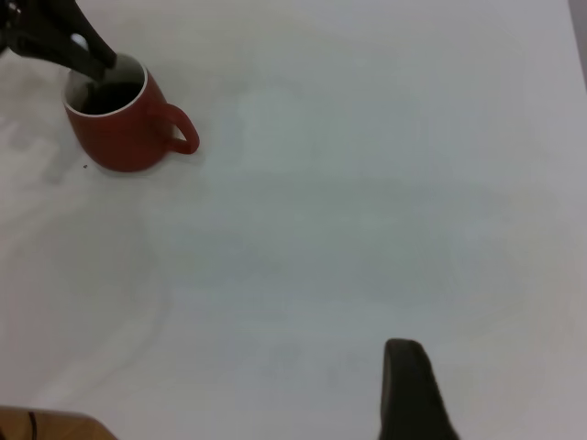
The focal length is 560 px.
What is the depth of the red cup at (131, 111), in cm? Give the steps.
True size ≈ 9.1 cm
Edge pixels: (75, 132), (165, 100)
Size in the image = √((165 − 75)² + (132 − 100)²) = 96 px
Distance = focal length × true size ÷ size in the image = 560 × 9.1 ÷ 96 = 53.1 cm
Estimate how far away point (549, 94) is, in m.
0.60
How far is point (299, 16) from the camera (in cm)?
68.4
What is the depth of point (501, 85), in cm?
61.2
